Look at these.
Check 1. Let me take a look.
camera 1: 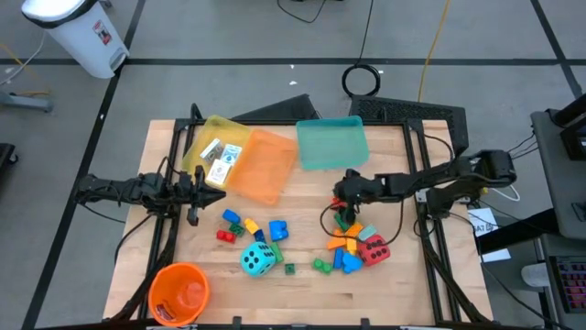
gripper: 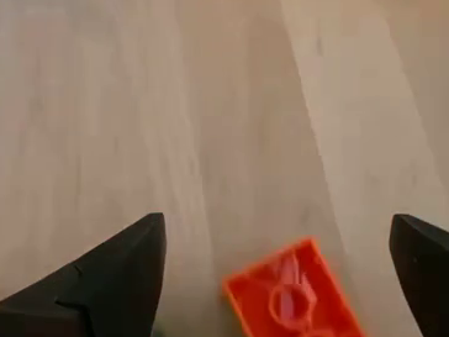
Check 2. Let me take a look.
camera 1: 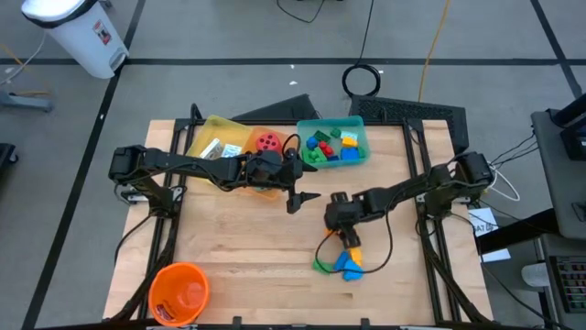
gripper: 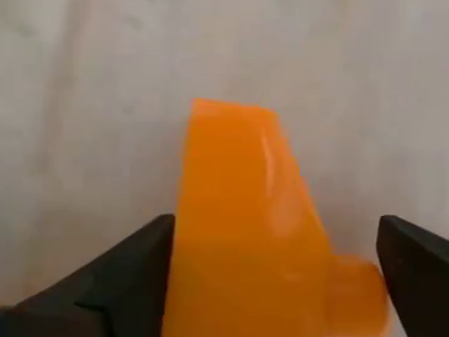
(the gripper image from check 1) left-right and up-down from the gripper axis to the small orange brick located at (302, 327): 0.006 metres right and 0.027 metres down
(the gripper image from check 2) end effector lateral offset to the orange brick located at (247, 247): 0.009 metres left
